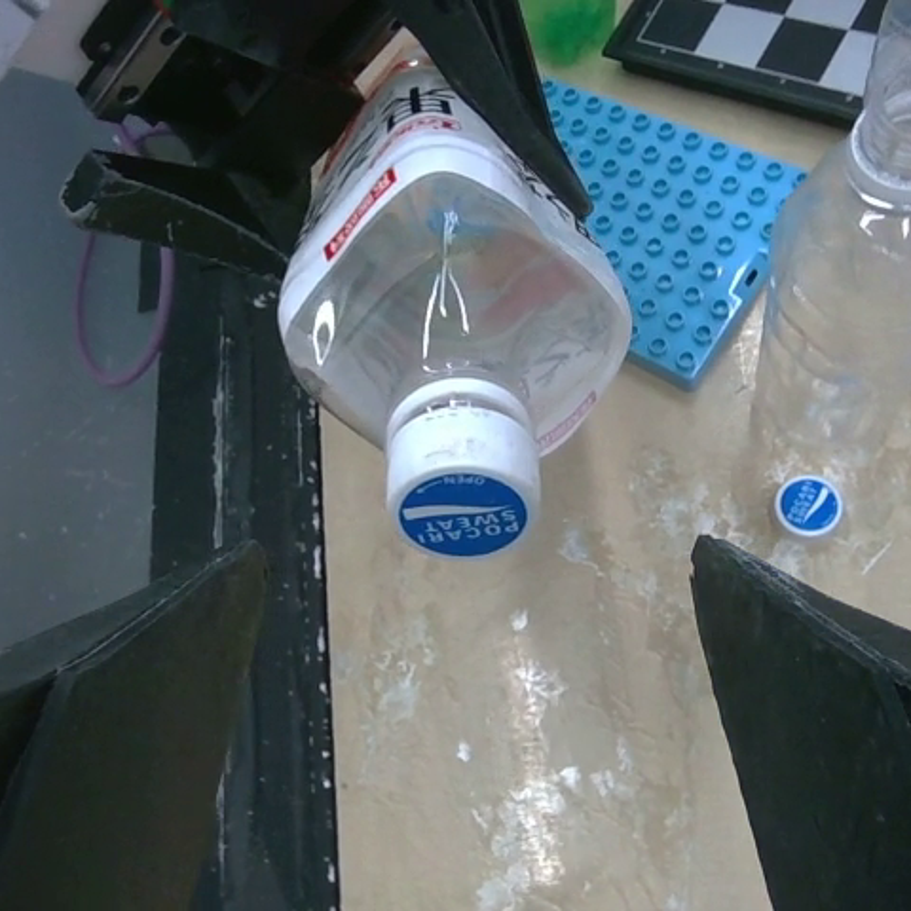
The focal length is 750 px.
If the robot picked up the labelled bottle near (456, 317), which horizontal direction would it need to carry it to reach the small blue cap near (805, 501)?
=> Right
Taking the labelled bottle near (456, 317) as the reference, is the small blue cap near (805, 501) closer or farther from the camera's point of view?
=> Farther
Answer up or down. In the frame, which way is the labelled bottle near (456, 317) from the small blue cap near (805, 501)?
=> Up
